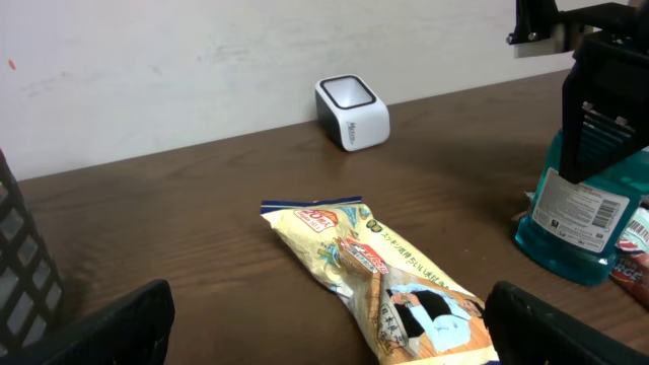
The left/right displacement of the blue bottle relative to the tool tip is 199 mm right.
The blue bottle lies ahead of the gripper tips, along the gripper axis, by 151 mm.
